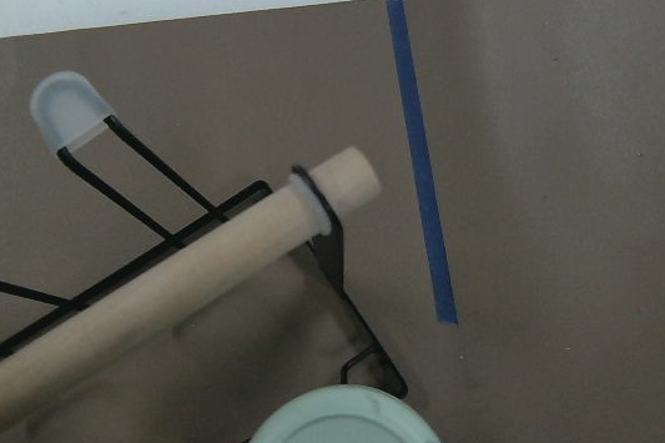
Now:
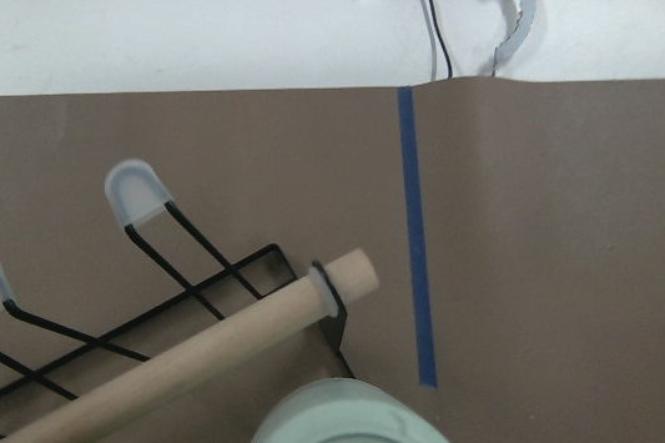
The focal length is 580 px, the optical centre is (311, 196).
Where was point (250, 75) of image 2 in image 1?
[223, 9]
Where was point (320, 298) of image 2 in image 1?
[305, 211]
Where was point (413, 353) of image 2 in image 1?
[425, 291]
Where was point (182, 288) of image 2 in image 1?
[160, 238]
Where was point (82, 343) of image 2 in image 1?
[51, 307]
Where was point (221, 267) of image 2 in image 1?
[203, 210]
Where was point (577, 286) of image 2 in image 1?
[603, 203]
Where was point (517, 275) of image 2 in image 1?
[535, 196]
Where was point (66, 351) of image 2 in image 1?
[35, 318]
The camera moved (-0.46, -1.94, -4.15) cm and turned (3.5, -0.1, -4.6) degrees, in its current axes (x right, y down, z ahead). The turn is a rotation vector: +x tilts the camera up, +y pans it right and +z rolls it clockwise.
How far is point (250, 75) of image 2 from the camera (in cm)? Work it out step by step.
Same point in image 1: (223, 9)
Lens distortion: small
With the camera's turn undone = (223, 9) rotated by (-3.5, 0.1, 4.6) degrees = (239, 41)
Disparity in y = 41 - 75 = -34 px
Pixels from centre = 41 - 196 = -155 px
Depth = (focal length · move down - pixels from centre · move ahead) / disparity = (580 · (-1.94) - (-155) · (-4.15)) / (-34) = (-1125.2 - 643.25) / (-34) = -1768.45 / (-34) = 52.0 cm
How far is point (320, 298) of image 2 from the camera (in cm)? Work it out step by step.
Same point in image 1: (305, 211)
Lens distortion: small
With the camera's turn undone = (305, 211) rotated by (-3.5, 0.1, 4.6) degrees = (303, 246)
Disparity in y = 246 - 298 = -52 px
Pixels from centre = 246 - 196 = 50 px
Depth = (focal length · move down - pixels from centre · move ahead) / disparity = (580 · (-1.94) - 50 · (-4.15)) / (-52) = (-1125.2 - (-207.5)) / (-52) = -917.7 / (-52) = 17.6 cm
